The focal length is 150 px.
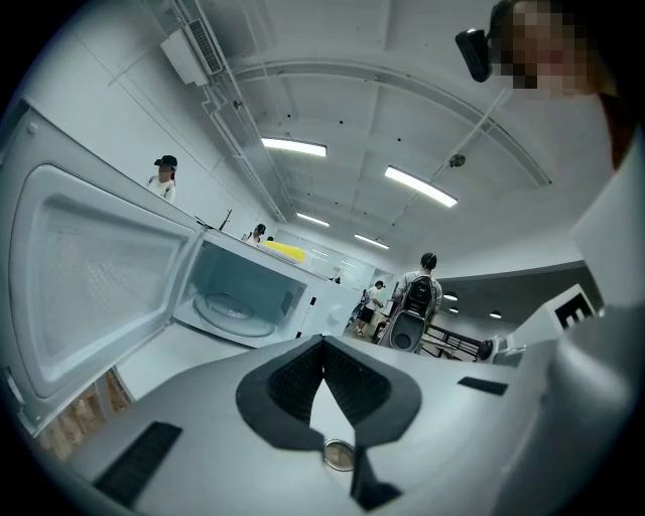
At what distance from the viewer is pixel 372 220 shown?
185.84 inches

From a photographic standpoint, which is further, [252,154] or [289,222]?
[289,222]

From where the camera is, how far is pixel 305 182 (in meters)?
4.259

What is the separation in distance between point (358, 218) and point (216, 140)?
14.600ft

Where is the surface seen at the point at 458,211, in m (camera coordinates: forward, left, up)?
(2.761, -3.096, 1.083)

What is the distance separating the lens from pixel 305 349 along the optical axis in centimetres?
8.4

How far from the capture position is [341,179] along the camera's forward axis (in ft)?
11.946

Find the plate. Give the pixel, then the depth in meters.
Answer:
(234, 312), 0.402 meters

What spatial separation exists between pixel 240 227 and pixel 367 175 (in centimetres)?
374.2

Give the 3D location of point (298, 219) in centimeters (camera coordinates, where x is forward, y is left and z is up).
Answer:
(542.5, 92.0, 142.0)

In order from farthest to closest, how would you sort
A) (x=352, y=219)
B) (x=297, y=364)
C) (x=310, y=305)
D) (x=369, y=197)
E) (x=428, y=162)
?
(x=352, y=219), (x=369, y=197), (x=428, y=162), (x=310, y=305), (x=297, y=364)

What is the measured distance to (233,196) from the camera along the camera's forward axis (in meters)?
3.477

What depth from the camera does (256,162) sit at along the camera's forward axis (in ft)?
10.551

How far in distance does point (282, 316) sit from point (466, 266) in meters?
4.024

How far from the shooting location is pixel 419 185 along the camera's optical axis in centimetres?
199.3

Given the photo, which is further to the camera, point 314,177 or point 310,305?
point 314,177

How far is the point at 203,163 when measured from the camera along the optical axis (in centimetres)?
231.6

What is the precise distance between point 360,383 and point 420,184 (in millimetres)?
2682
